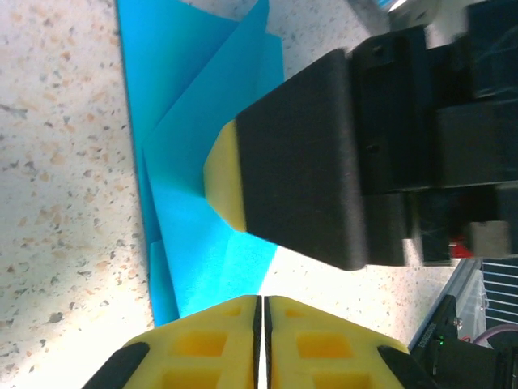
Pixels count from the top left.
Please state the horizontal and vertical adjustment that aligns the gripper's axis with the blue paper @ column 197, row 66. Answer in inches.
It's 1.2 inches left and 2.4 inches up in the gripper's frame.
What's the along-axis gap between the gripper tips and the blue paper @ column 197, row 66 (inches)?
It's 3.2 inches.
